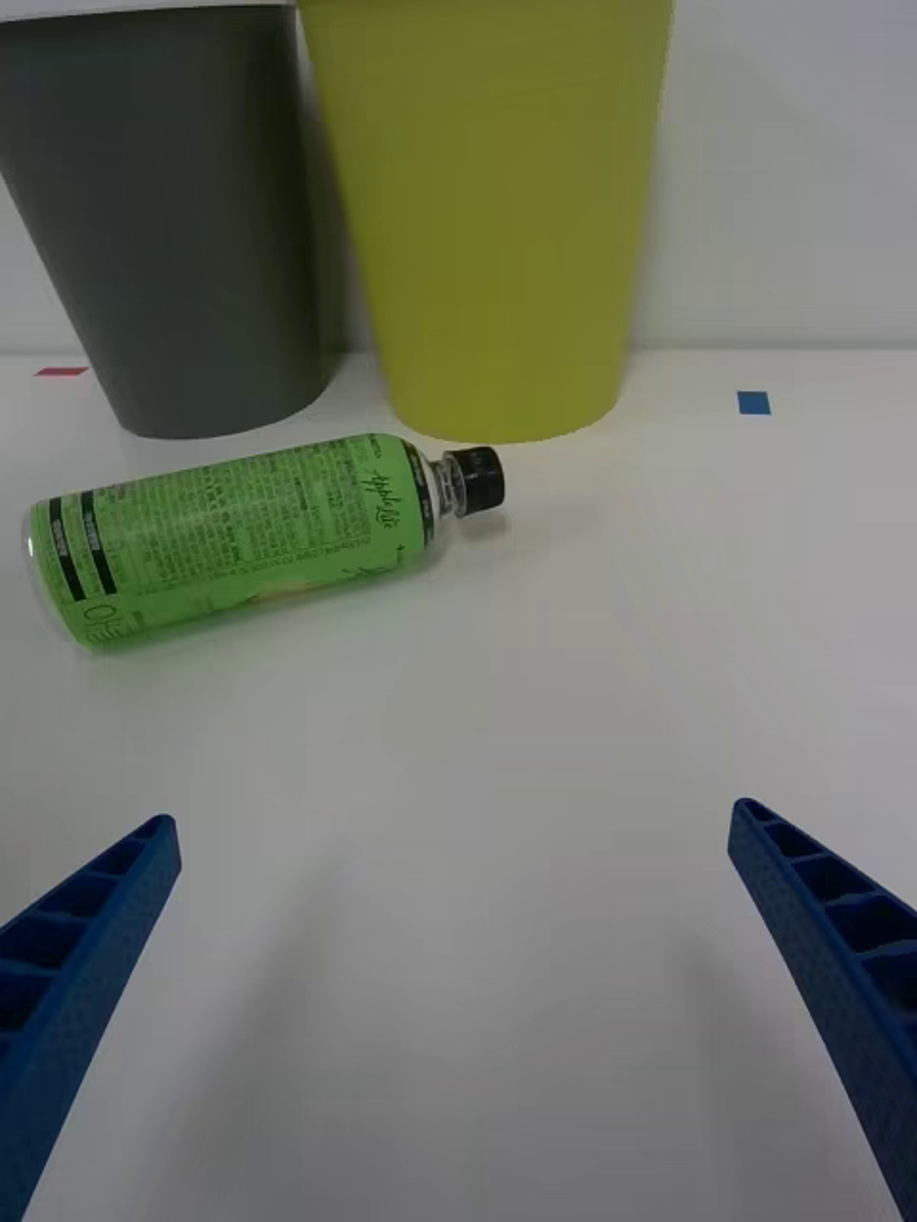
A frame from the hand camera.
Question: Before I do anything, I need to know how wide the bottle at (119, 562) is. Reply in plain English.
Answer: Side to side, the width of the bottle at (119, 562) is about 61mm.

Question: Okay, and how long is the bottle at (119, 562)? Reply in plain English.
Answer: The estimated length of the bottle at (119, 562) is 202mm.

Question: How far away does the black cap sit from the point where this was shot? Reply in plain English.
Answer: From where the picture was taken, the black cap is about 347mm away.

